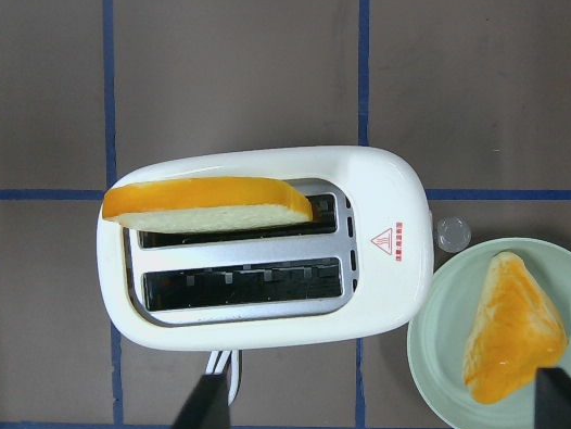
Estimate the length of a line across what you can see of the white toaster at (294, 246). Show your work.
Real span ≈ 21.9 cm
Endpoints: (98, 262), (431, 235)
Span in the image = sqrt((431 - 98)^2 + (262 - 235)^2) = 334 px
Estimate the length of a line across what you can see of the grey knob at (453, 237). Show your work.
Real span ≈ 2.4 cm
Endpoints: (453, 217), (453, 253)
Span in the image = 253 - 217 = 36 px
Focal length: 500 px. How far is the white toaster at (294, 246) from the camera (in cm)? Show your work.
Depth = focal length * real span / span in the image = 500 * 21.9 / 334 = 32.8 cm
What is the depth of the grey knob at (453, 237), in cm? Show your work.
Depth = focal length * real span / span in the image = 500 * 2.4 / 36 = 33.3 cm
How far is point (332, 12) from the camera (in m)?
0.475
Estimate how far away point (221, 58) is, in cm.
47.9
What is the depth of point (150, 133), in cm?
48.5
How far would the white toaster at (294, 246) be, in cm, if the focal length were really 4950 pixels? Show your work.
Depth = focal length * real span / span in the image = 4950 * 21.9 / 334 = 324.6 cm
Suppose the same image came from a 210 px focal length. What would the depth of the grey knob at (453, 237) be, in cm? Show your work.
Depth = focal length * real span / span in the image = 210 * 2.4 / 36 = 14.0 cm
